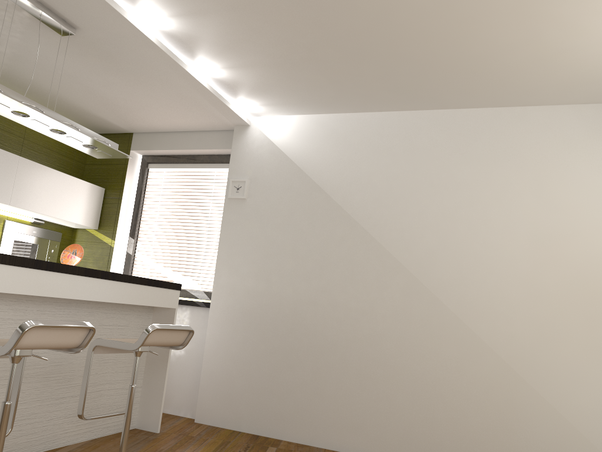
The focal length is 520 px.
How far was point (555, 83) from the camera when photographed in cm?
362

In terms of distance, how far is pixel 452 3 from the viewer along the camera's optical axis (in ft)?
9.38

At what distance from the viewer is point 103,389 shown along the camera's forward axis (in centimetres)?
367

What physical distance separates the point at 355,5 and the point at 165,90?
192 cm

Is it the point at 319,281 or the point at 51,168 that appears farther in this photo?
the point at 51,168

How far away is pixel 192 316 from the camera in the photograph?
4.78m

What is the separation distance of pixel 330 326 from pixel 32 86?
3257mm

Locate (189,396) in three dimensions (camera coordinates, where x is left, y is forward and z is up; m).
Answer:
(1.00, 4.64, -1.52)

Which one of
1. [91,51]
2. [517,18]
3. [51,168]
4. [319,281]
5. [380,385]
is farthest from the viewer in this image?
[51,168]

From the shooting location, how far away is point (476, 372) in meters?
3.77

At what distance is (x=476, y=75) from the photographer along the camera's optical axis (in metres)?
3.62

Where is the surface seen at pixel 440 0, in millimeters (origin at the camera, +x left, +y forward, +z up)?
(-759, 2845, 1230)

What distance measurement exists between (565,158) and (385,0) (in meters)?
1.91

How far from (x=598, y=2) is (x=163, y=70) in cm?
283

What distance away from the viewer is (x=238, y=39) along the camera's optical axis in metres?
3.49

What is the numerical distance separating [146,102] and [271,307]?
209 centimetres

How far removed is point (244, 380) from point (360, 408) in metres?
1.00

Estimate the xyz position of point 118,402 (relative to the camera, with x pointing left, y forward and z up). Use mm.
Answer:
(1340, 3828, -1297)

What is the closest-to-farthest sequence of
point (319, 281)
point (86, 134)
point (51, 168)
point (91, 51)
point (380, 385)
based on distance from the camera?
point (86, 134) → point (91, 51) → point (380, 385) → point (319, 281) → point (51, 168)

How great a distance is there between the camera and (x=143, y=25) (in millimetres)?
3445

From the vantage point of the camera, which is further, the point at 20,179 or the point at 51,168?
the point at 51,168

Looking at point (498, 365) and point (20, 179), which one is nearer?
point (498, 365)

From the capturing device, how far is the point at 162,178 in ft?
17.9
